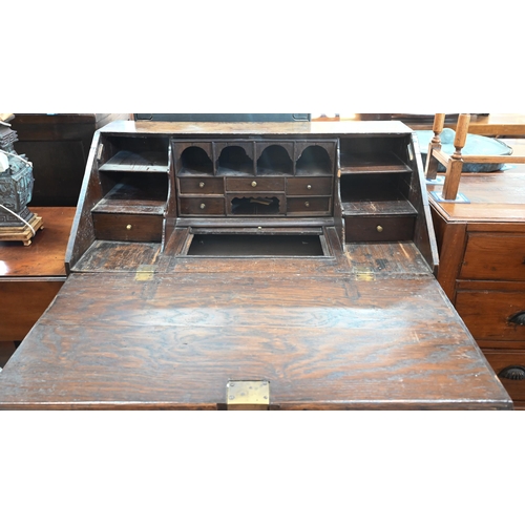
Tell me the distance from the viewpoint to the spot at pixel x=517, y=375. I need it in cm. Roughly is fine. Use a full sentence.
The spot at pixel x=517, y=375 lies at roughly 205cm from the camera.
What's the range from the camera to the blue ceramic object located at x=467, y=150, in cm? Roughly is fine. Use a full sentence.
The estimated depth of the blue ceramic object located at x=467, y=150 from the camera is 231cm.
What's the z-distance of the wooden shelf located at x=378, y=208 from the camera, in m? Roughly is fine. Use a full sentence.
The distance from the camera to the wooden shelf located at x=378, y=208 is 1.97m.
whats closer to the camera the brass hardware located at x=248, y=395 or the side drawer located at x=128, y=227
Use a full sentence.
Between the brass hardware located at x=248, y=395 and the side drawer located at x=128, y=227, the one closer to the camera is the brass hardware.
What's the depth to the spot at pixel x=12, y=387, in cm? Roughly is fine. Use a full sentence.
The spot at pixel x=12, y=387 is at a depth of 146cm.
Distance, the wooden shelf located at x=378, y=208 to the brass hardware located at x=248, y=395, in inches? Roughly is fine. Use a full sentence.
Measured point to point, the wooden shelf located at x=378, y=208 and the brass hardware located at x=248, y=395 are 29in apart.
